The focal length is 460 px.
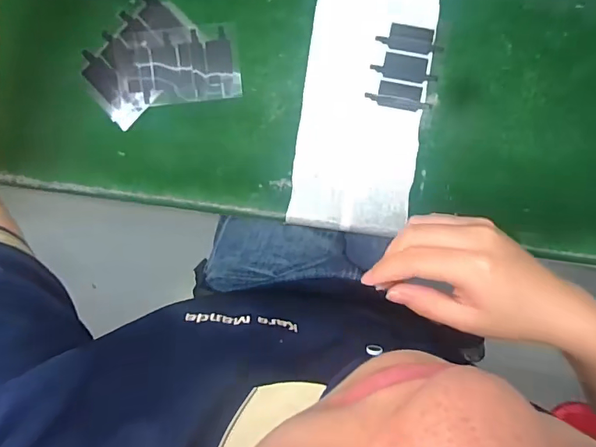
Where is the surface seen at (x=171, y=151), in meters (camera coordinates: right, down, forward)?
(-0.098, -0.056, 0.365)

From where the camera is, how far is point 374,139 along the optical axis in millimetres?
355

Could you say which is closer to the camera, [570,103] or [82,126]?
[570,103]

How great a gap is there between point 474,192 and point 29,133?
35.6cm

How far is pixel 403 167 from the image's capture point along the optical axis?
35.5cm

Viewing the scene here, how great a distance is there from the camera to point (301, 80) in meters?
0.354

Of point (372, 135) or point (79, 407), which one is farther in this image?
point (372, 135)

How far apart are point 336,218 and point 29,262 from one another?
20.6 centimetres

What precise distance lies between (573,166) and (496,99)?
7.7 cm

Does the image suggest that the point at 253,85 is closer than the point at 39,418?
No

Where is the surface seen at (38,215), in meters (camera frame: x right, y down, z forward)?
(-0.390, -0.012, 0.709)

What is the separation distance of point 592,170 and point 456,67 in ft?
0.417

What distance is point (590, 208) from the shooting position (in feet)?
1.104

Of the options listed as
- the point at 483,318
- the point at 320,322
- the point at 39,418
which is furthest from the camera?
the point at 320,322

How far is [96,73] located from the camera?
37.1 centimetres

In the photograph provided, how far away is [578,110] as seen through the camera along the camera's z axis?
33.8cm

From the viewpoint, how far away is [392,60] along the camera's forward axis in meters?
0.349

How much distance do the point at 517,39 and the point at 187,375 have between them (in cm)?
32.4

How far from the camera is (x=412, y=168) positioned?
35.3cm

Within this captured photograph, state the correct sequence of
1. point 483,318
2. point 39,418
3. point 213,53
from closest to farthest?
point 39,418 → point 483,318 → point 213,53

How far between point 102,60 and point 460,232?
0.296 m

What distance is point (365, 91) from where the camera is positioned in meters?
0.350

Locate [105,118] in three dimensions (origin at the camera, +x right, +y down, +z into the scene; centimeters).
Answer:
(-15.2, -8.3, 37.5)
